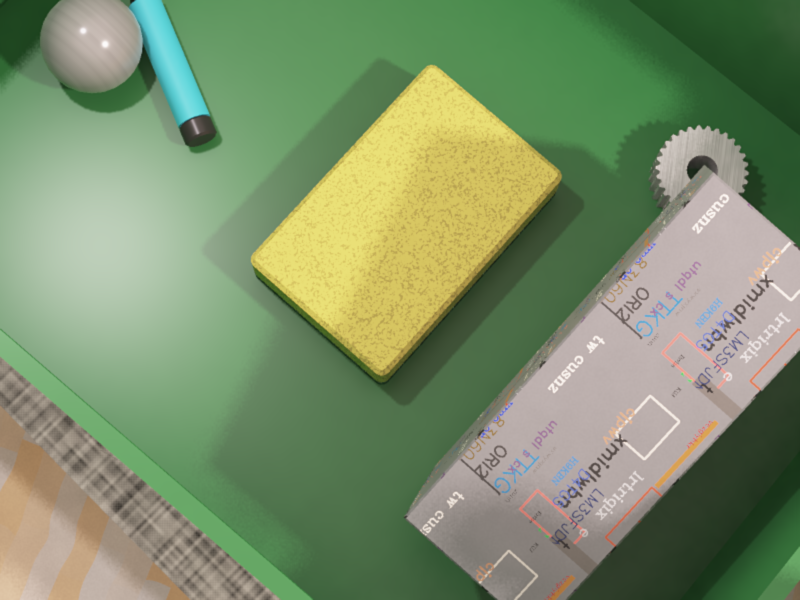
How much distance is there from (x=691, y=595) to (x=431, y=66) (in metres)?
0.243

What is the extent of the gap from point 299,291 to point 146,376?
0.255 ft

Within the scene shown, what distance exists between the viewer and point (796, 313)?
2.010 ft

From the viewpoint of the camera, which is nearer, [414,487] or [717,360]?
[717,360]

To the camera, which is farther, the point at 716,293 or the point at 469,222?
the point at 469,222

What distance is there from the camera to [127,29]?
0.739m

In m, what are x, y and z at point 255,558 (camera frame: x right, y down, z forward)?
(-0.046, 0.083, 0.566)

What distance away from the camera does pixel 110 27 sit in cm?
73.3

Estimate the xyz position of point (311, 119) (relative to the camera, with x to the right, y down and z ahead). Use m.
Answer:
(-0.038, -0.078, 0.768)

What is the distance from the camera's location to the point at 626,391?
623 millimetres

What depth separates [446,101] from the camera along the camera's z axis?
0.740 metres

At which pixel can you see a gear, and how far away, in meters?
(694,156), 0.746 meters

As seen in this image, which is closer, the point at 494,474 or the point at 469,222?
the point at 494,474

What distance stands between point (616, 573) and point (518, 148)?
18.1cm

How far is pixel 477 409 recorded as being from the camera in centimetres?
74.5

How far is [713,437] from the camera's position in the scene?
2.037 ft

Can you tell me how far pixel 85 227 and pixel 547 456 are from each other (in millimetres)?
242

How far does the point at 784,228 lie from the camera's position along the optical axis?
76.2cm
